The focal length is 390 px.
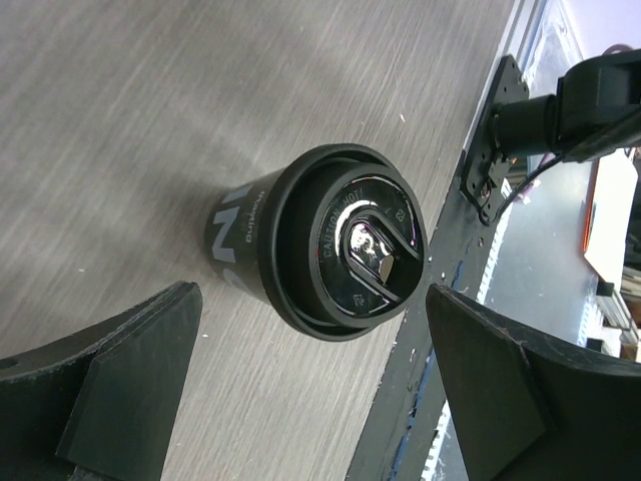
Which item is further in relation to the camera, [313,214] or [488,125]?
[488,125]

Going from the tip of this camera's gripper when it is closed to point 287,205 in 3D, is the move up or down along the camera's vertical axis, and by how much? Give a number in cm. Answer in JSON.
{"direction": "up", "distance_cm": 3.3}

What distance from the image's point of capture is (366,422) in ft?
1.100

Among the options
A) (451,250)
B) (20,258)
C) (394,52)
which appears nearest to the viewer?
(20,258)

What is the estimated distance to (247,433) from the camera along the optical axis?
0.855 ft

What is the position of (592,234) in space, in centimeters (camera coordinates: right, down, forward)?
(47.9, -1.4, 68.8)

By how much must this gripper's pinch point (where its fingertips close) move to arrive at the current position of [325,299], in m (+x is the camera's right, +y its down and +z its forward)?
(0.005, 0.004, 0.005)

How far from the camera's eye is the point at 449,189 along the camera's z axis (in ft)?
1.345

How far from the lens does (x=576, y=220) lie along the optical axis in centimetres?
65.5

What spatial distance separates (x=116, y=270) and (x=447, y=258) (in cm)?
31.3

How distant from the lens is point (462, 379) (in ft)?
0.376

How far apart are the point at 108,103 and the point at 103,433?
177 millimetres

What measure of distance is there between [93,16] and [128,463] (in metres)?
0.209

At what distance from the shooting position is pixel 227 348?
25.0 cm

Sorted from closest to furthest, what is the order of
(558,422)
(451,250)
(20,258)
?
(558,422)
(20,258)
(451,250)

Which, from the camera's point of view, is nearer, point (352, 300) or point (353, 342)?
point (352, 300)

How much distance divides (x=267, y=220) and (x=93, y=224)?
0.106m

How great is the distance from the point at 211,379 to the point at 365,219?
5.83 inches

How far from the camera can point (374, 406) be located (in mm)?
341

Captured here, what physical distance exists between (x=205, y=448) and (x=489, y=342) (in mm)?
210

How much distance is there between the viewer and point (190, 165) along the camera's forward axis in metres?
0.232

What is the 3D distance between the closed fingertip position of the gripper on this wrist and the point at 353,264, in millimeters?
24

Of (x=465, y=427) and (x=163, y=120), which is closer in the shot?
(x=465, y=427)

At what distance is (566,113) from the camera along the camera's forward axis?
0.372 metres

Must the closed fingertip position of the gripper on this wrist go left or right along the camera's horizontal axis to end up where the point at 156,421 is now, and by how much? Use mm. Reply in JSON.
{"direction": "left", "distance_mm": 42}

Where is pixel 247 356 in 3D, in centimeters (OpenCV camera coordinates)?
(-4.9, 7.5, 25.9)

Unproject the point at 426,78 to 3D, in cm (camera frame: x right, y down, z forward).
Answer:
(10.2, -15.9, 38.0)
